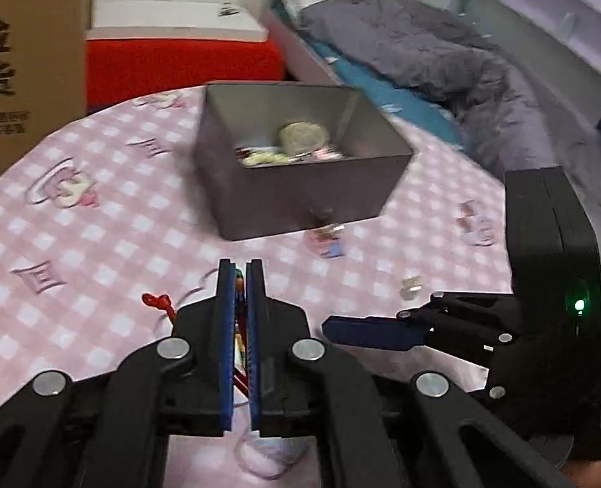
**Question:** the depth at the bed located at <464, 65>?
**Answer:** Approx. 109.2cm

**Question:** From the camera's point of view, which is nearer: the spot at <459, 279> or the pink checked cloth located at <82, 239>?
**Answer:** The pink checked cloth located at <82, 239>

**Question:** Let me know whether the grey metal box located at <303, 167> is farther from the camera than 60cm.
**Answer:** No

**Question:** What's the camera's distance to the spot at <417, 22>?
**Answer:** Approx. 139.8cm

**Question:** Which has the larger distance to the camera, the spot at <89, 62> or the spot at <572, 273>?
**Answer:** The spot at <89, 62>

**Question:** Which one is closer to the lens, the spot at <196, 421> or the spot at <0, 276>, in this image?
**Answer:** The spot at <196, 421>

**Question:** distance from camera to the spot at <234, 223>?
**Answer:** Approx. 25.6cm

